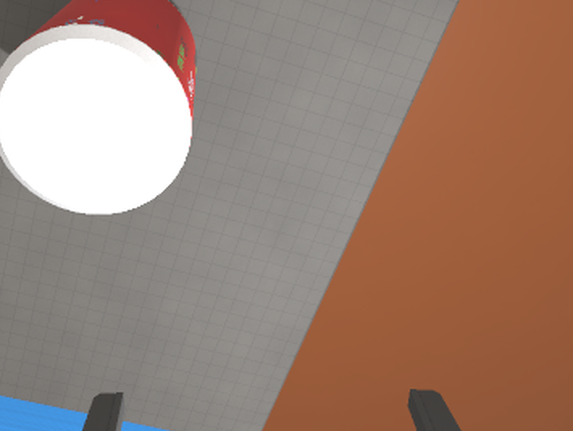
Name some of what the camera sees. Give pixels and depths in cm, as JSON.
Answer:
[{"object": "can", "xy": [99, 100], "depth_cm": 21.7}]

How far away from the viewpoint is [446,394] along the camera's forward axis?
143.1 cm

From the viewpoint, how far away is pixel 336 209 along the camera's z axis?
14.75 inches

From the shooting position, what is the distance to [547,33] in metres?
1.066

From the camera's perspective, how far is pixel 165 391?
16.85 inches

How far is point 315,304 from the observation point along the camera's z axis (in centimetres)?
40.6

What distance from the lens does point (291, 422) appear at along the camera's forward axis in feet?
4.676
